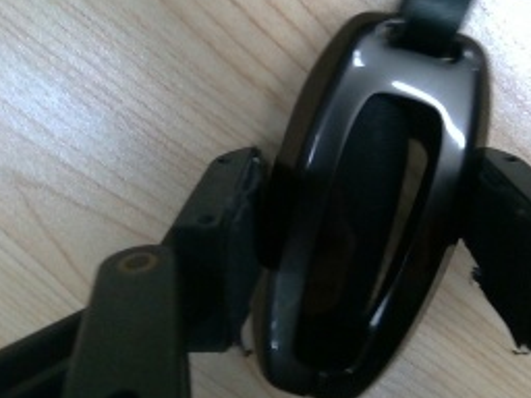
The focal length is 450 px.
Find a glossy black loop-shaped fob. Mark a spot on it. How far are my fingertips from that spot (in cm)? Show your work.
Where the fingertips would meet: pixel (358, 181), depth ≈ 11.2 cm
Glossy black loop-shaped fob: pixel (368, 195), depth ≈ 8.2 cm
Forward = object depth − fingertip depth = 8.2 − 11.2 = -3.0 cm
Right of the fingertips ≈ -0.1 cm
Down from the fingertips ≈ 0.1 cm
Total distance = √(forward² + right² + down²) = √((-3.0)² + (-0.1)² + 0.1²) = 3.0 cm
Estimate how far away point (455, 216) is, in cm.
8.3
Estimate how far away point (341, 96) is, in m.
0.077
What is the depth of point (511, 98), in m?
0.101
